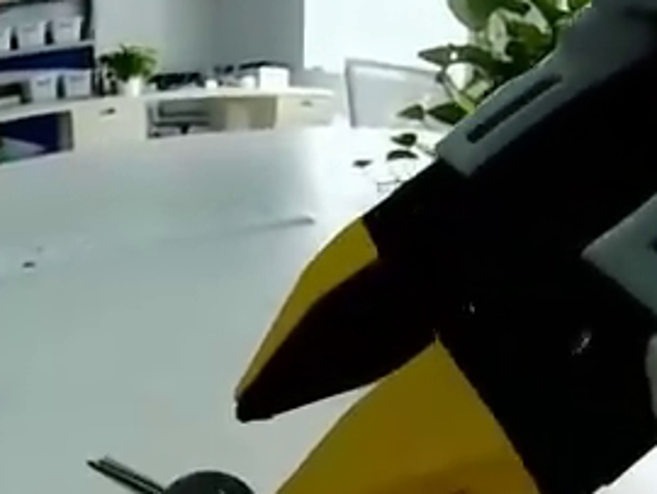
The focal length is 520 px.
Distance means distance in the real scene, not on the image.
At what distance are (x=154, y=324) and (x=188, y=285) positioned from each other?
0.055 m

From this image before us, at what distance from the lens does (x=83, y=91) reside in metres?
4.452

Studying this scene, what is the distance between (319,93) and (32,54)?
286.8 centimetres

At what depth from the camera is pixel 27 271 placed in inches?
13.54

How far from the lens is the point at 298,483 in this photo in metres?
0.072

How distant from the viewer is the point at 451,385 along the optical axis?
0.217 ft

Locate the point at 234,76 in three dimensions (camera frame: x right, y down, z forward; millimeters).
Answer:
(-629, -1300, 3702)

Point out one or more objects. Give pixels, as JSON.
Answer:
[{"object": "thin cotter pin", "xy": [125, 483]}]

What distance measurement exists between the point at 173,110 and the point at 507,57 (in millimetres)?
3848

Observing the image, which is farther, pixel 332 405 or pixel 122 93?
pixel 122 93

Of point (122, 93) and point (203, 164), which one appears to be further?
point (122, 93)

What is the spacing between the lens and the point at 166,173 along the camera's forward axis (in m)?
0.662

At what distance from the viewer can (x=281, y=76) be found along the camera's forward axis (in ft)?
12.503

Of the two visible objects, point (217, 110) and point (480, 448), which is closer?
point (480, 448)

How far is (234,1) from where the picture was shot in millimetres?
5037

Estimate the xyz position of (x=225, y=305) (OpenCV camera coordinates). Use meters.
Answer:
(-0.062, 0.035, 0.308)

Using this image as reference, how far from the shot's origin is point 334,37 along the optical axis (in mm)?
3998

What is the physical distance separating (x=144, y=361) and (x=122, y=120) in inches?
106.15
